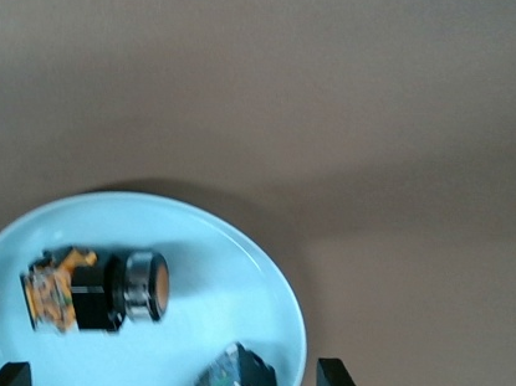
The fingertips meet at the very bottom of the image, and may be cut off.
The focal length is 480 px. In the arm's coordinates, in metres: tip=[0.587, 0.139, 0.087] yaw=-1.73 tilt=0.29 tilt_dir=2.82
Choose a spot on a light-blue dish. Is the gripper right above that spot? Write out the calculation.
Light-blue dish: at (100, 384)
Going straight down, the gripper lands at: (196, 241)
Error right in the image: about -0.061 m
Error up in the image: about -0.096 m
Image right, in the arm's axes = (cos(yaw), sin(yaw)) = (cos(-1.73), sin(-1.73)) = (-0.159, -0.987)
Image up, in the arm's axes = (-sin(yaw), cos(yaw)) = (0.987, -0.159)
Move = error right * image right + error up * image up = -0.061 * (-0.159, -0.987) + (-0.096) * (0.987, -0.159) = (-0.085, 0.075) m
Target = tip + move = (0.587, 0.139) + (-0.085, 0.075) = (0.502, 0.214) m
Length of the move = sqrt((-0.085)^2 + 0.075^2) = 0.113 m
Lined up (within 0.02 m)? 0.113 >= 0.02, so no
